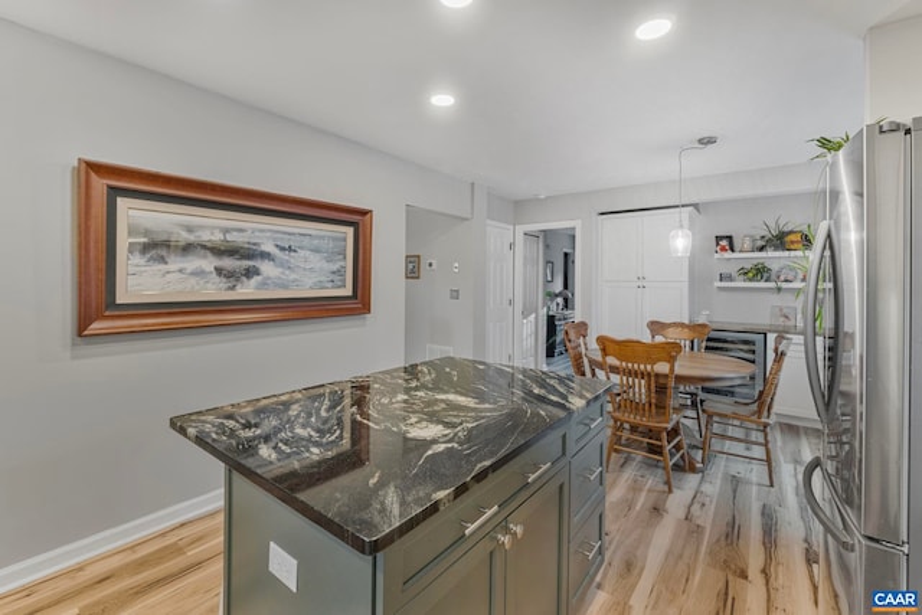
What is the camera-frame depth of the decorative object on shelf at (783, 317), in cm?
449.2
